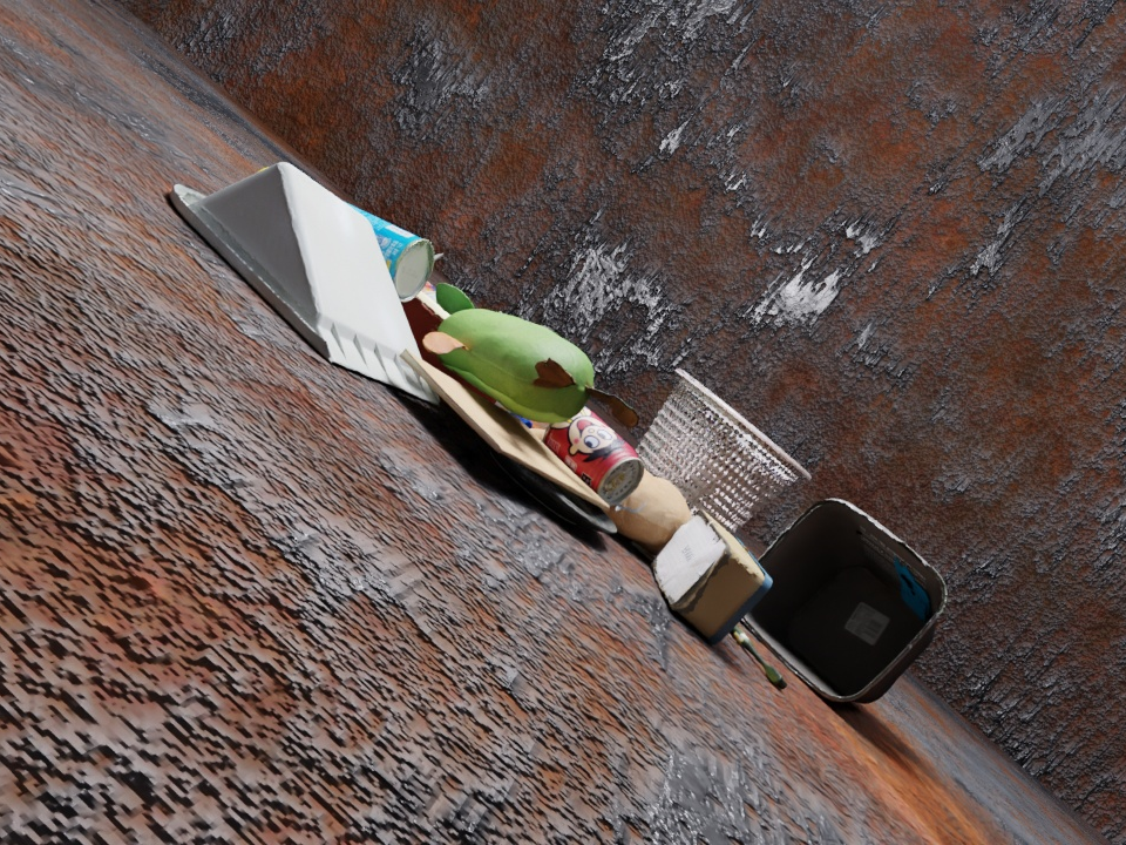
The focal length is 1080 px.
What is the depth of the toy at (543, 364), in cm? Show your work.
Edge pixels: (439, 323), (637, 423)
Real size ~ 21.9 cm
Size in pixels = sqrt((637 - 439)**2 + (423 - 323)**2) = 222 px
Depth = focal length * real size / size in pixels = 1080 * 21.9 / 222 = 106.5 cm
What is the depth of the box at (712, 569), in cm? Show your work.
Edge pixels: (671, 537), (749, 611)
Real size ~ 10.7 cm
Size in pixels = sqrt((749 - 671)**2 + (611 - 537)**2) = 108 px
Depth = focal length * real size / size in pixels = 1080 * 10.7 / 108 = 107.0 cm
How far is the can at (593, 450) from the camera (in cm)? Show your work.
Edge pixels: (550, 428), (625, 499)
Real size ~ 10.6 cm
Size in pixels = sqrt((625 - 550)**2 + (499 - 428)**2) = 103 px
Depth = focal length * real size / size in pixels = 1080 * 10.6 / 103 = 111.1 cm
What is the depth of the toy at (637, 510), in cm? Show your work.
Edge pixels: (548, 430), (664, 545)
Real size ~ 18.0 cm
Size in pixels = sqrt((664 - 548)**2 + (545 - 430)**2) = 163 px
Depth = focal length * real size / size in pixels = 1080 * 18.0 / 163 = 119.3 cm
